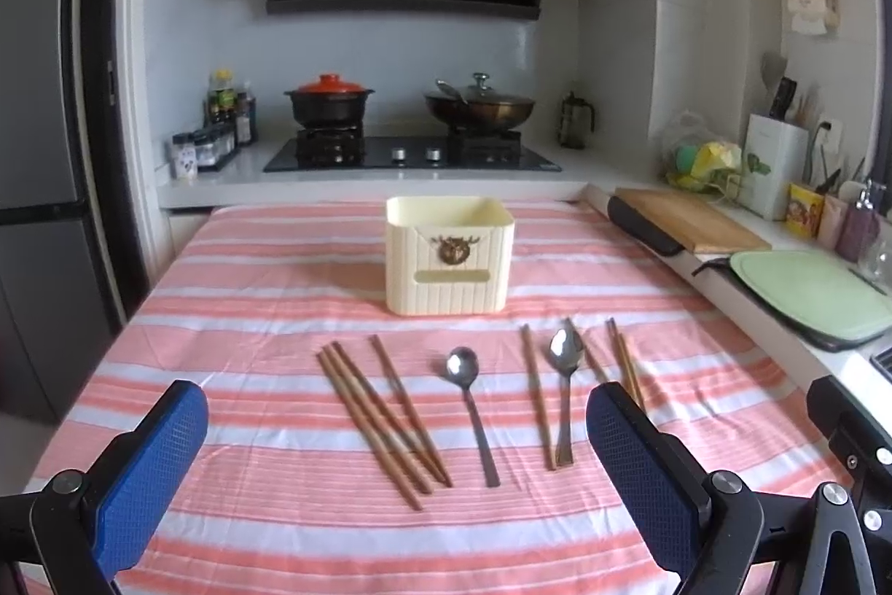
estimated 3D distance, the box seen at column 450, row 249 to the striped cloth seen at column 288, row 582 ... 40.8 cm.
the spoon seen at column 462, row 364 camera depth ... 47.2 cm.
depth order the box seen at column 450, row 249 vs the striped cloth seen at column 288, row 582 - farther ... The box.
